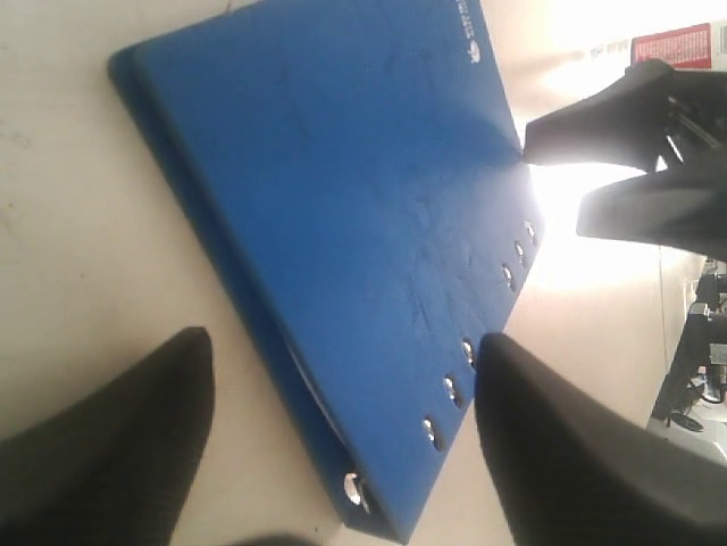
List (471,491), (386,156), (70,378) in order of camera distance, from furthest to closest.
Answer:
(471,491)
(386,156)
(70,378)

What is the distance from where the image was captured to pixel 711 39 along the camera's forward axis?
39.6 cm

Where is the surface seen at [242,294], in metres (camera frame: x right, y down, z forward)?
(-0.029, 0.011, 0.138)

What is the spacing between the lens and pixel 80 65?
0.113 metres

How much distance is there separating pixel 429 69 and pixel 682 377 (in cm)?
115.0

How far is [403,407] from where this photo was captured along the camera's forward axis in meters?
0.168

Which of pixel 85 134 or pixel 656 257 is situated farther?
pixel 656 257

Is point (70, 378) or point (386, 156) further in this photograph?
point (386, 156)

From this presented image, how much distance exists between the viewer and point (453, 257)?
0.201 meters

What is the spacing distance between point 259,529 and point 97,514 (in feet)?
0.308

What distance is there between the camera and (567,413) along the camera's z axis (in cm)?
8.7

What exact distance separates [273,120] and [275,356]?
60 millimetres

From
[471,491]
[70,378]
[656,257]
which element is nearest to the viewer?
[70,378]

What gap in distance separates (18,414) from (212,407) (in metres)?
0.035

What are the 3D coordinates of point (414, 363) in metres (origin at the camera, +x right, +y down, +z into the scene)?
(0.016, 0.036, 0.174)

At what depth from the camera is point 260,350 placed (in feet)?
0.482

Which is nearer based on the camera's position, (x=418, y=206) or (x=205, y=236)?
(x=205, y=236)

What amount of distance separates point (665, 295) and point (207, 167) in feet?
2.636

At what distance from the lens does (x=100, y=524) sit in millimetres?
64

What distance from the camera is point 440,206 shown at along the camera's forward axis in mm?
196

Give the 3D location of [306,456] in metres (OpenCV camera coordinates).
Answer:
(-0.016, 0.060, 0.163)

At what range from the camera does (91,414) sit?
77mm

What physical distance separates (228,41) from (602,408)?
107mm
